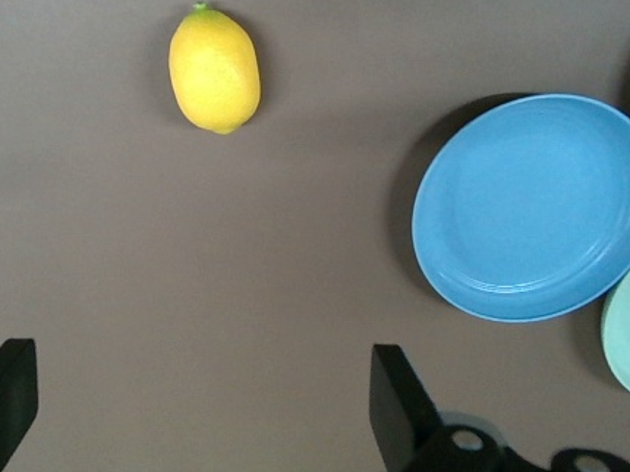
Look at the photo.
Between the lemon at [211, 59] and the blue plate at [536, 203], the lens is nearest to the lemon.
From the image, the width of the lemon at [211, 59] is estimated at sixty millimetres.
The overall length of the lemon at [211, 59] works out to ninety-three millimetres.
